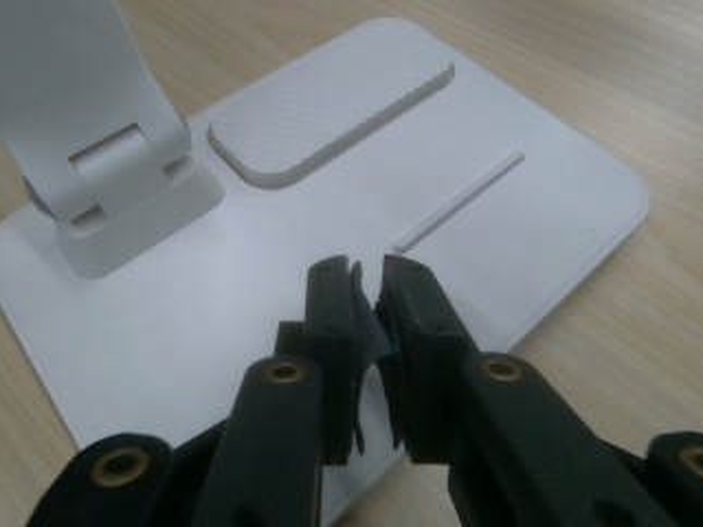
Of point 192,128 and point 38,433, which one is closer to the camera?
point 38,433

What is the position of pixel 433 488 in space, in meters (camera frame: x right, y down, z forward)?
(0.020, 0.054, 0.116)

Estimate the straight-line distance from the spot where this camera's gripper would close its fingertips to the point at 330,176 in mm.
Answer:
47

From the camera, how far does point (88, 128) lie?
10.7cm

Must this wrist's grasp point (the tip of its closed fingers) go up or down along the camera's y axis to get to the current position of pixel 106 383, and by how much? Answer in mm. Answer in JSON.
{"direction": "down", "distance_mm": 23}

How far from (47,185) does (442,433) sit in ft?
0.33

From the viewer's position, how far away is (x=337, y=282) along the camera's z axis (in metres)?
0.09

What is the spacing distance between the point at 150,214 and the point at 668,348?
0.484 feet

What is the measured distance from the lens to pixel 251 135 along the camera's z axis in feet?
0.48

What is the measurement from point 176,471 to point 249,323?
2.61 inches

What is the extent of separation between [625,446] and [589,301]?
4.1 centimetres

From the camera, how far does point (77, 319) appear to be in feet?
0.40

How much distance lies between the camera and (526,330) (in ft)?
0.41

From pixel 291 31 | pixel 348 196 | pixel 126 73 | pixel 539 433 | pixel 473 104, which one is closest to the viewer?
pixel 539 433

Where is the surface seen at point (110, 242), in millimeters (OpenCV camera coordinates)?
(-64, -6, 123)

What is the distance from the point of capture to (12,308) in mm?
121

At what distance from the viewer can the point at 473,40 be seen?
212 mm

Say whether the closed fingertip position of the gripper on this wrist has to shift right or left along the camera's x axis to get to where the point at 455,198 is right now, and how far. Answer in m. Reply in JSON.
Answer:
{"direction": "right", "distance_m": 0.029}

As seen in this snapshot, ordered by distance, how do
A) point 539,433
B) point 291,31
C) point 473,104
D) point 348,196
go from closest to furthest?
point 539,433
point 348,196
point 473,104
point 291,31

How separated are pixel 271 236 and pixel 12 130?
66mm

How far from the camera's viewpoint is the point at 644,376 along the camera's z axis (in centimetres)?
13.3

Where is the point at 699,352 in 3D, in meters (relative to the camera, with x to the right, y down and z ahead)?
(0.096, 0.025, 0.137)

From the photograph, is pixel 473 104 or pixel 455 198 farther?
pixel 473 104

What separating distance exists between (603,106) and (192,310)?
0.17 m

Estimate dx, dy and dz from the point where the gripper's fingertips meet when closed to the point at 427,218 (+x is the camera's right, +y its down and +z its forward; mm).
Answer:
(20, -20, 27)

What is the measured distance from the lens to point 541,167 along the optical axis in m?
0.15
